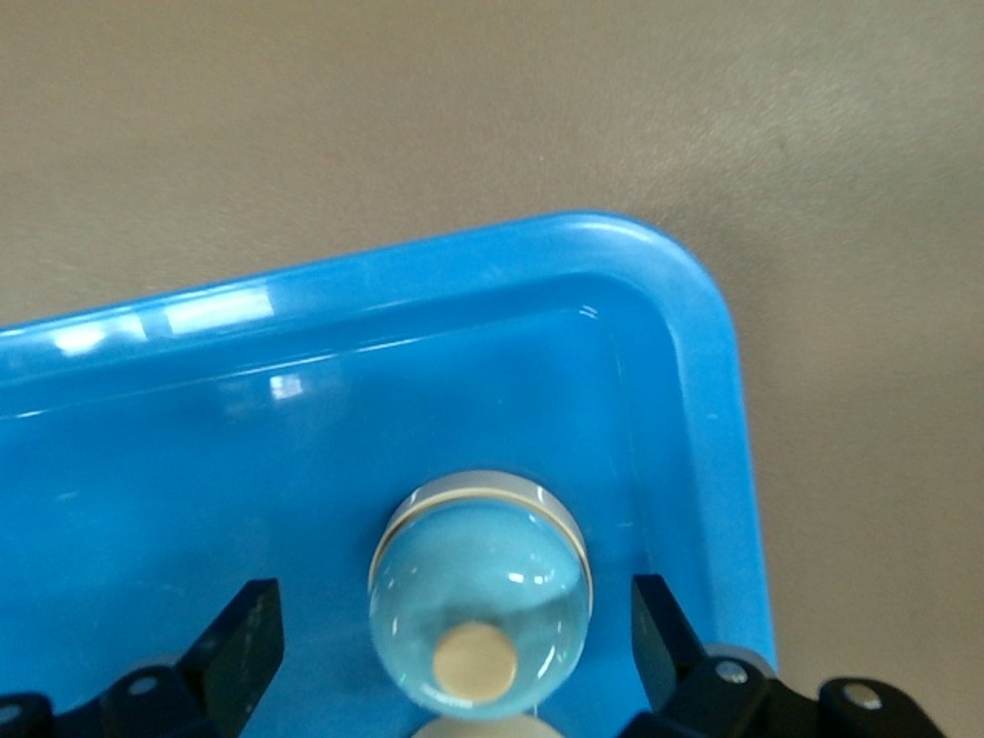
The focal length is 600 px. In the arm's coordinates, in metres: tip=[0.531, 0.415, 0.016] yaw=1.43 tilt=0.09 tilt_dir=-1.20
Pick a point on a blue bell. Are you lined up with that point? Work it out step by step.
Blue bell: pixel (478, 574)
Going straight down, the gripper lands at: (456, 587)
Offset right in the picture ≈ 0.008 m
Offset up in the picture ≈ 0.012 m
Picture right, in the arm's axes = (cos(yaw), sin(yaw)) = (cos(1.43), sin(1.43)) = (0.140, 0.990)
Picture up, in the arm's axes = (-sin(yaw), cos(yaw)) = (-0.990, 0.140)
Move = offset right · picture right + offset up · picture up = 0.008 · (0.140, 0.990) + 0.012 · (-0.990, 0.140) = (-0.011, 0.010) m
Goal = tip + move = (0.531, 0.415) + (-0.011, 0.010) = (0.520, 0.425) m
Length of the move = √((-0.011)² + 0.010²) = 0.015 m
Lined up (within 0.02 m)? 0.015 < 0.02, so yes
